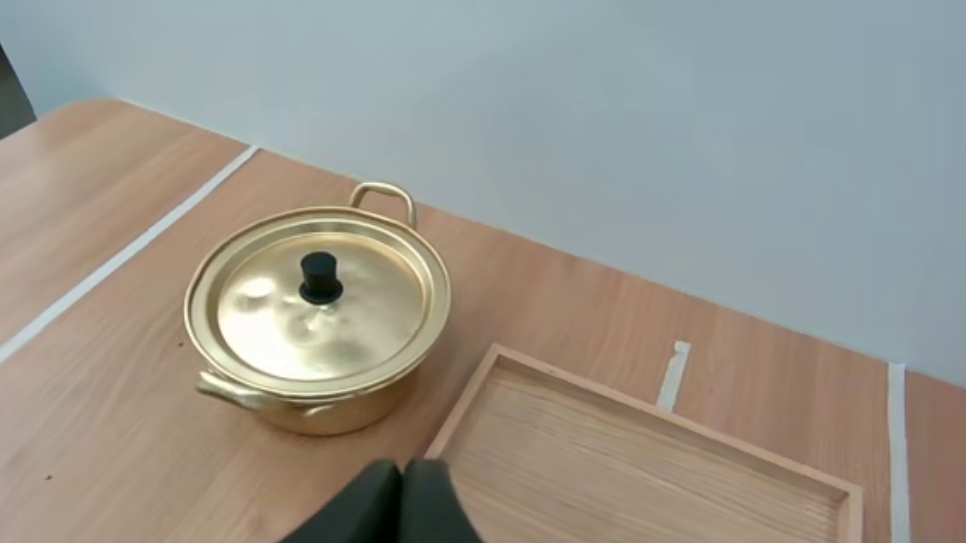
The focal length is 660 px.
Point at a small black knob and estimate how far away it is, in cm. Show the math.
Pixel: (321, 277)
Endpoints: (320, 251), (320, 304)
Size in the image = 304 − 251 = 53 px
True size ≈ 3.3 cm
Depth = focal length × true size / size in the image = 660 × 3.3 / 53 = 41.1 cm
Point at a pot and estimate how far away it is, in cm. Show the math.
Pixel: (318, 390)
Endpoints: (205, 362), (447, 275)
Size in the image = √((447 − 205)² + (362 − 275)²) = 257 px
True size ≈ 16.1 cm
Depth = focal length × true size / size in the image = 660 × 16.1 / 257 = 41.3 cm
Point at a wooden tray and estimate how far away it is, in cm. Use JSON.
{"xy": [666, 514], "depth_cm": 40.9}
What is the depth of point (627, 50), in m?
0.447
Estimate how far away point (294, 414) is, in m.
0.383
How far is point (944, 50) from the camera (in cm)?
37.3
